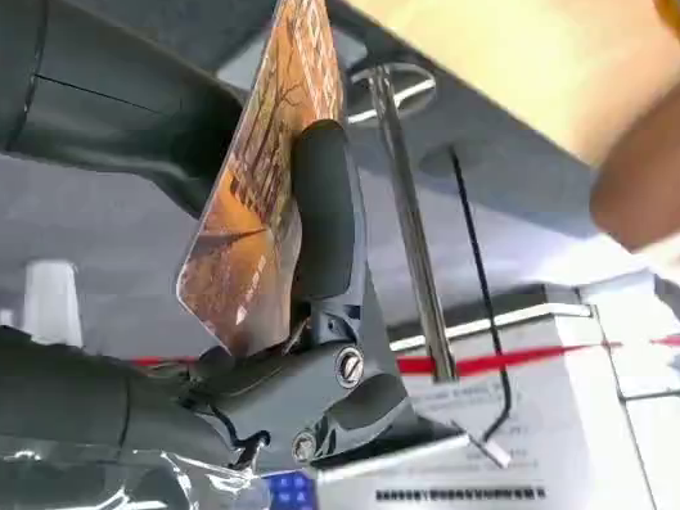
Looking at this photo, would you say the surface at x=653, y=129 is nearer to the camera than the surface at x=361, y=140?
yes
Pick the nearer of the surface at x=400, y=170 and the surface at x=640, y=139. Use a full sentence.
Between the surface at x=400, y=170 and the surface at x=640, y=139, the one more in the foreground is the surface at x=640, y=139.
What's the camera depth reading for the surface at x=667, y=138 (centimetres)? Tell me briefly.
The surface at x=667, y=138 is at a depth of 48.6 cm.
Not the pixel distance, the real one: how far is the surface at x=361, y=140 from the surface at x=653, y=129 (centimetres)? Use a full sentence.
The 3D distance between the surface at x=361, y=140 and the surface at x=653, y=129 comes to 163.4 cm.
